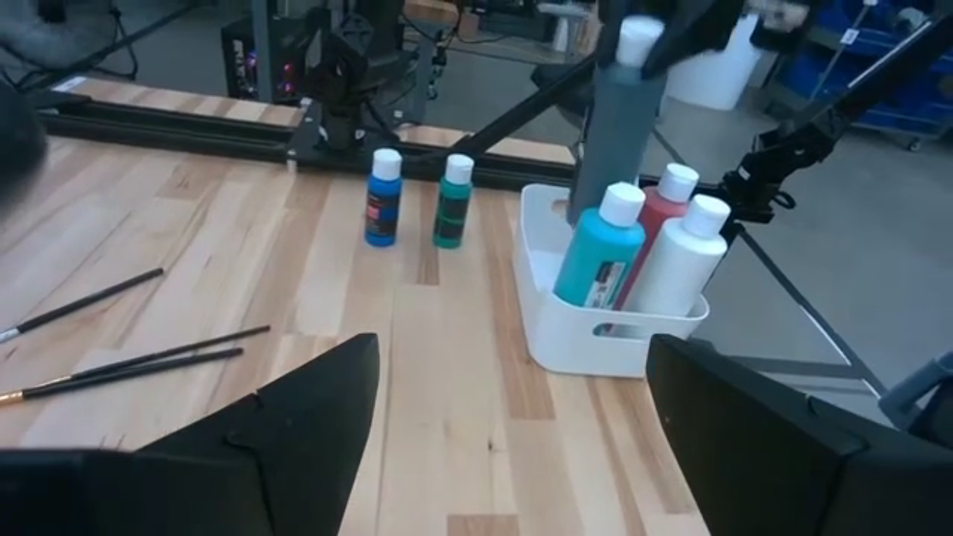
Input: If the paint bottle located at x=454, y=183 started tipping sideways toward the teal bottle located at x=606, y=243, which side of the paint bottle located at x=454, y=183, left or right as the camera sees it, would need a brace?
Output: right
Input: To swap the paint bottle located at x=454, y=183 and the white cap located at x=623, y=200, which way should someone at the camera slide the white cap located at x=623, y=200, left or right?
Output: left
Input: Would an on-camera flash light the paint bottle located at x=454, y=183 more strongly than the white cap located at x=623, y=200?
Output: no
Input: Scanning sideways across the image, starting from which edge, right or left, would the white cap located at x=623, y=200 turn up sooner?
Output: right
